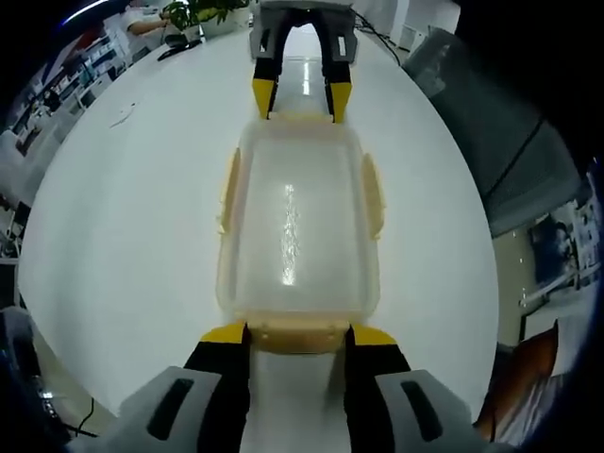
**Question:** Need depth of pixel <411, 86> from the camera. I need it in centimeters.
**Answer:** The camera is 25.9 cm from pixel <411, 86>.

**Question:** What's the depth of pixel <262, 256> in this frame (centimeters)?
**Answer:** I'd say 13.0 cm.

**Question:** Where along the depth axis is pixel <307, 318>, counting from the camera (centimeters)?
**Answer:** I'd estimate 10.6 cm.

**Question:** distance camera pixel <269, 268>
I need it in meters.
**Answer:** It's about 0.127 m away.

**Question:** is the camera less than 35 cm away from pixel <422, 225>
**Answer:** Yes

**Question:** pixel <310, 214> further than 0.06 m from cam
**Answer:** Yes

